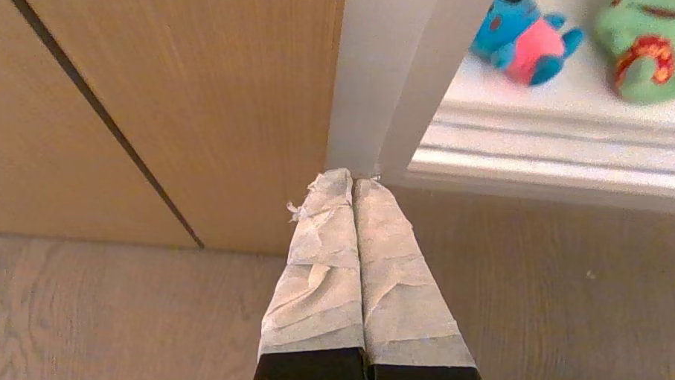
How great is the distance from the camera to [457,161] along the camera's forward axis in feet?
2.234

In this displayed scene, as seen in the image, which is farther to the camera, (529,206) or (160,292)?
(529,206)

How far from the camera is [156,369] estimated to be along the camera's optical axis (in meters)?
0.610

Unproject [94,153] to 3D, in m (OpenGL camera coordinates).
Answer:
(-0.193, 0.028, -0.369)

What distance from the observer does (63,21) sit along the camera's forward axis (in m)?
0.229

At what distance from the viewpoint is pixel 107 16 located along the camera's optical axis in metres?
0.225

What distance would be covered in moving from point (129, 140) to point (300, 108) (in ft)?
0.455

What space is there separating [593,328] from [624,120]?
11.59 inches

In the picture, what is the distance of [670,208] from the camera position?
2.427 ft

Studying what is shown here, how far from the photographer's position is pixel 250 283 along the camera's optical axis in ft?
2.167

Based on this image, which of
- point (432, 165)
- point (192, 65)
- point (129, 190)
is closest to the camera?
point (192, 65)

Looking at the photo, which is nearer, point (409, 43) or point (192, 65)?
point (192, 65)

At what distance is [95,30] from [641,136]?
2.383 ft

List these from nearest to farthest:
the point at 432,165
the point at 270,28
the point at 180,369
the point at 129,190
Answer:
the point at 270,28 → the point at 129,190 → the point at 180,369 → the point at 432,165

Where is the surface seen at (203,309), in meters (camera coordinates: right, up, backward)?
(-0.184, -0.164, -0.642)

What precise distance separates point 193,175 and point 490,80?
48.0cm

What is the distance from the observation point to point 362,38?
1.321 feet

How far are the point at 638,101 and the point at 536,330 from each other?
346mm

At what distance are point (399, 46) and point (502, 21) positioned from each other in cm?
31.1

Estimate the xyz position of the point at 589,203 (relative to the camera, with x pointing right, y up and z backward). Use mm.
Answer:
(372, -20, -740)

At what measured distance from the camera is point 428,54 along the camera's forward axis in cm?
43.2

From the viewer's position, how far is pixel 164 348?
2.033 feet
